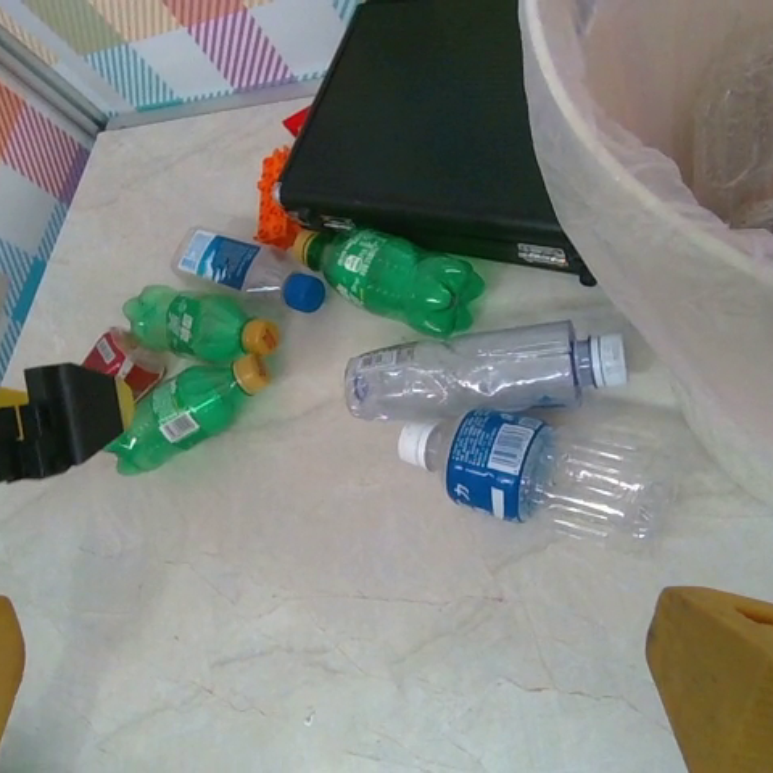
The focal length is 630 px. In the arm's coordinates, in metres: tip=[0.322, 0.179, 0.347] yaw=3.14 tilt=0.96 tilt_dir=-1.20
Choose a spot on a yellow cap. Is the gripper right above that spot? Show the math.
Yellow cap: at (250, 369)
Where the gripper would land: (599, 652)
Gap right in the picture: about -0.221 m
Gap up in the picture: about 0.213 m
Picture right, in the arm's axes = (cos(yaw), sin(yaw)) = (cos(3.14), sin(3.14)) = (-1.000, 0.002)
Picture up, in the arm's axes = (-sin(yaw), cos(yaw)) = (-0.002, -1.000)
Move = gap right * picture right + gap up * picture up = -0.221 * (-1.000, 0.002) + 0.213 * (-0.002, -1.000) = (0.221, -0.213) m
Target = tip + move = (0.322, 0.179) + (0.221, -0.213) = (0.543, -0.034) m
Length of the move = sqrt(0.221^2 + (-0.213)^2) = 0.307 m
Lined up (within 0.02 m)? 0.307 >= 0.02, so no
